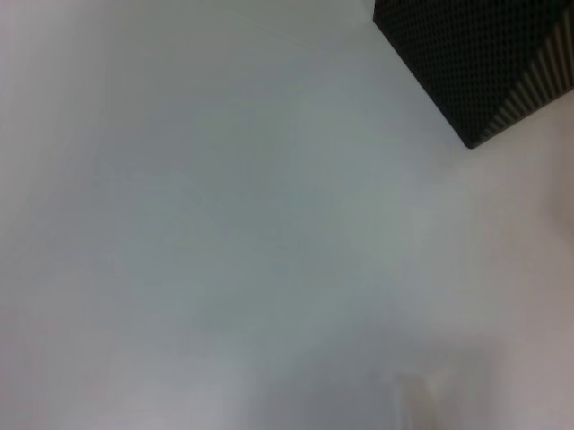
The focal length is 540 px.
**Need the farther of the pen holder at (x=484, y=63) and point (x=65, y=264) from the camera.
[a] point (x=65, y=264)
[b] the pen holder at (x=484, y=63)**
a

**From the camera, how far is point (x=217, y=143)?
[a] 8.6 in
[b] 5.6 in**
a

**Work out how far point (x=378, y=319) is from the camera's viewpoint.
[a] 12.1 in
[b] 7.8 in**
b

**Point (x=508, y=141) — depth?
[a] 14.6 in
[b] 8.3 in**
b

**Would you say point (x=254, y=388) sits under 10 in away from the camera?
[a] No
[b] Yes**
b

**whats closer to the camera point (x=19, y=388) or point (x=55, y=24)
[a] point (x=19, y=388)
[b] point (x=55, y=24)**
a

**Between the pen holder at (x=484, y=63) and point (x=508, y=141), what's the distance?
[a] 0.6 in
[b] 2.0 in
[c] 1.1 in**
b

